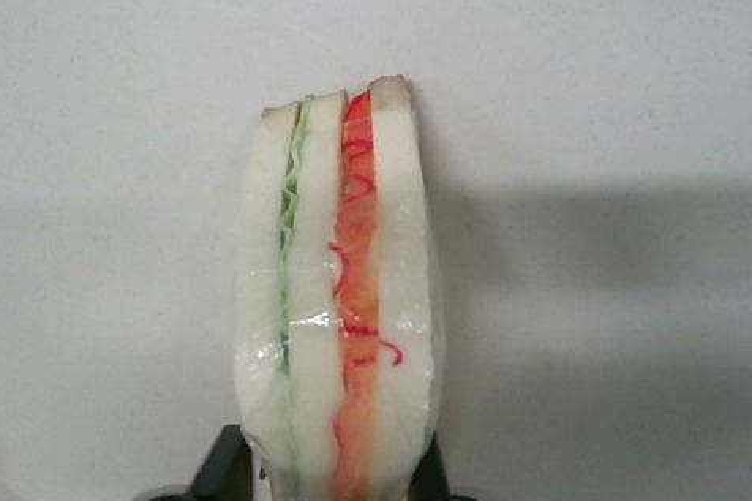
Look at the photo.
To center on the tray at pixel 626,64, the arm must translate right.
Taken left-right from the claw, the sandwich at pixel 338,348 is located 0.4 centimeters to the right.
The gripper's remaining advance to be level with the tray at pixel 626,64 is 3.0 centimeters.
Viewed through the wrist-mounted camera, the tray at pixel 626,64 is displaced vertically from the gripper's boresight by 10.5 centimeters up.
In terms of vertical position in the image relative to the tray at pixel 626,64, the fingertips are further down.
